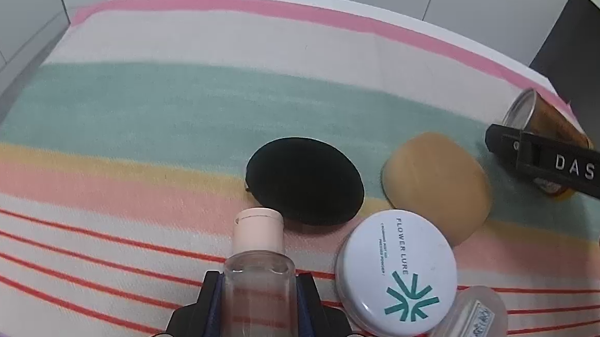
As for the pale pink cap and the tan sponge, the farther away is the tan sponge.
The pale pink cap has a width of 1.9cm.
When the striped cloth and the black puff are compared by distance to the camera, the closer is the black puff.
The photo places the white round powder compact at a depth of 11.7cm.
